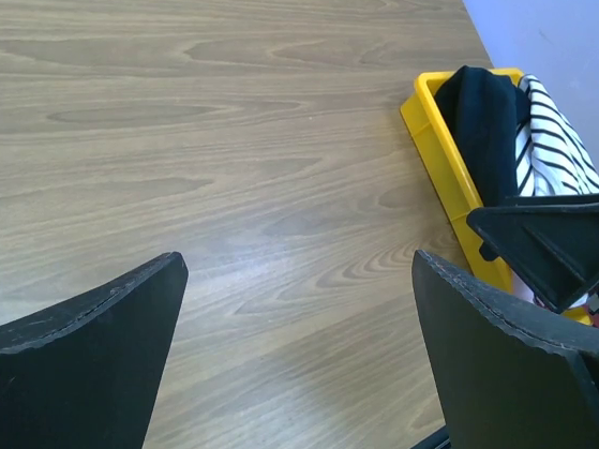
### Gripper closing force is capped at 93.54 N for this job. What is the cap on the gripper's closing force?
The gripper's closing force is capped at 93.54 N.

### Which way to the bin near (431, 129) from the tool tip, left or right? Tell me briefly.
right

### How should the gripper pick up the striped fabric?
Pinch a loose fold of it gently and lift it straight up so it doesn't snag on the container's edge.

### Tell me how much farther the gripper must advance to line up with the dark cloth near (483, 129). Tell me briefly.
Looks like 324 mm.

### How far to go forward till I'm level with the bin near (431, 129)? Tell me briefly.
The bin near (431, 129): 340 mm.

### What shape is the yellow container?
Roughly rectangular, with an open top

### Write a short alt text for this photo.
Dark gripper fingers reach over a wood-grain surface beside a yellow container filled with cloth.

